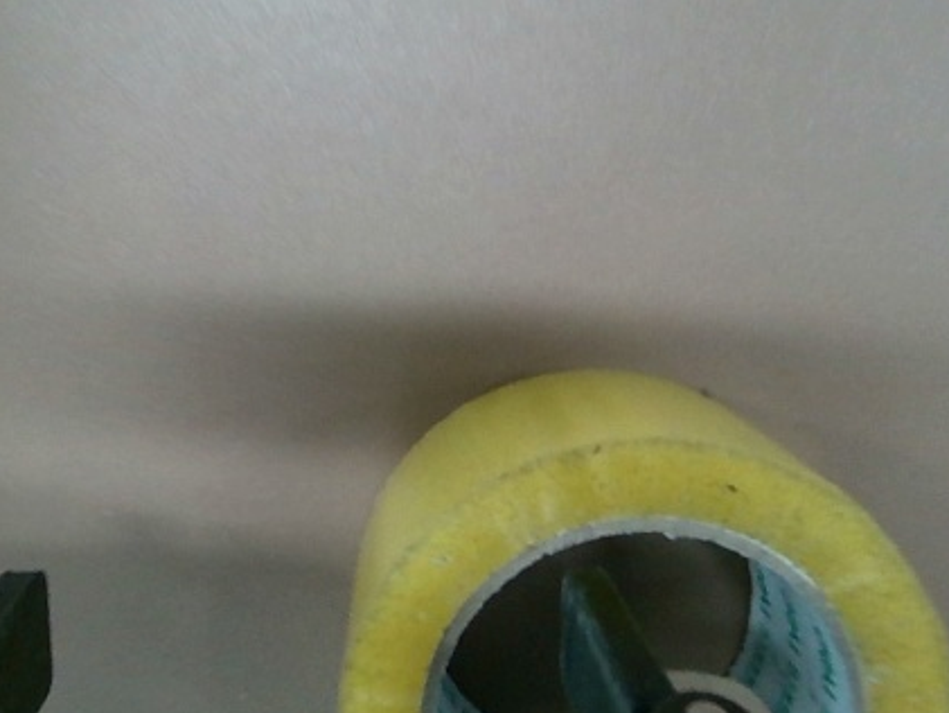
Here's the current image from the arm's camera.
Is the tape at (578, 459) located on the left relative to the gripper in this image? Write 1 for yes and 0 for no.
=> 0
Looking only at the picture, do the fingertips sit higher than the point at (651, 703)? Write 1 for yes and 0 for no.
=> 1
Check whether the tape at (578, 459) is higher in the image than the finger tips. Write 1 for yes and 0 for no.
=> 1
